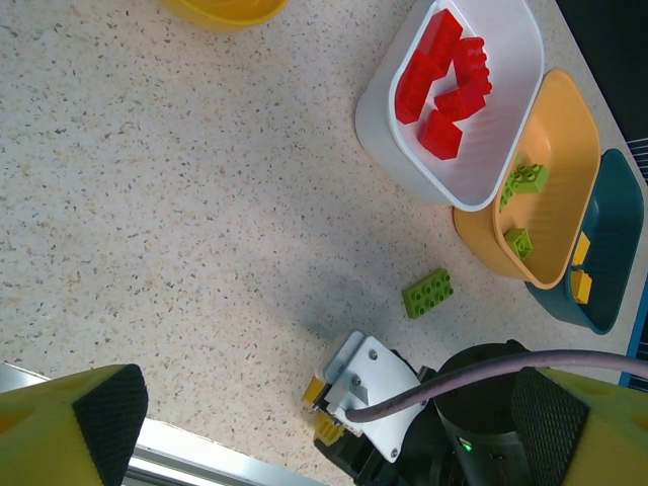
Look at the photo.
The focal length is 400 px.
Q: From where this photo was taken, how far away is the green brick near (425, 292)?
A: Its depth is about 0.412 m.
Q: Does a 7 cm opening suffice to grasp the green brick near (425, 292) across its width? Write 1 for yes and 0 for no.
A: 1
